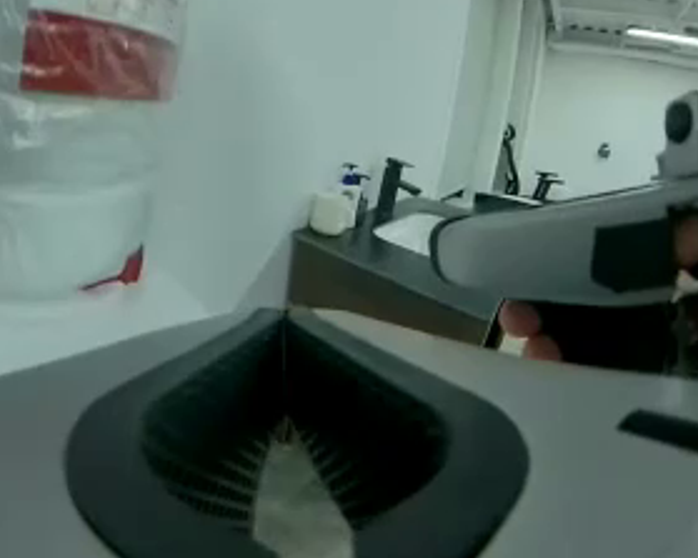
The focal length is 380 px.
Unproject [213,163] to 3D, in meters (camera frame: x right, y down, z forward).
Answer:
(-0.241, -0.197, 0.624)

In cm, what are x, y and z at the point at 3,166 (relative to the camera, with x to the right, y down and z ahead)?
(-22.6, -5.6, 18.0)

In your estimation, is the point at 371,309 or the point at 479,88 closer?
the point at 371,309

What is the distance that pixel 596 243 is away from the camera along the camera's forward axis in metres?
0.108

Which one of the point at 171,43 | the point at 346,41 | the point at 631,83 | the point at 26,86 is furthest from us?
the point at 631,83

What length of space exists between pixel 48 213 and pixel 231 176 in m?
0.478

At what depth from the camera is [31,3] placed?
138 millimetres

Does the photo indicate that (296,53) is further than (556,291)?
Yes

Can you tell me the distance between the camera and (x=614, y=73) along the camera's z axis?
4515 millimetres

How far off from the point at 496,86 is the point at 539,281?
350.2cm

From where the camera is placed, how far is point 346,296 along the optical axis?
0.915 meters

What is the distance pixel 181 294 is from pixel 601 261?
1.348 ft

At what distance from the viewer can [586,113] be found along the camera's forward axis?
489.1 centimetres

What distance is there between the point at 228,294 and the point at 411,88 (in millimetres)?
928

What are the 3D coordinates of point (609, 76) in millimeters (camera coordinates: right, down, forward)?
(3947, -2572, 4558)

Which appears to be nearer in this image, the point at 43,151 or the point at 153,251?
the point at 43,151

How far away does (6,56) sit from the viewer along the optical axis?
147 millimetres

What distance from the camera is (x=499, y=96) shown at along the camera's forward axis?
2993 millimetres

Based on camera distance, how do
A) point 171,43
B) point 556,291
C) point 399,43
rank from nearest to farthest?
1. point 556,291
2. point 171,43
3. point 399,43

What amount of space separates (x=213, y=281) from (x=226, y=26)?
19.87 inches

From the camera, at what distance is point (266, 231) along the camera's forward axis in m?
0.838

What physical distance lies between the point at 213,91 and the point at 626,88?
626.9cm

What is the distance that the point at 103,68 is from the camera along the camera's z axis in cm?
19.8
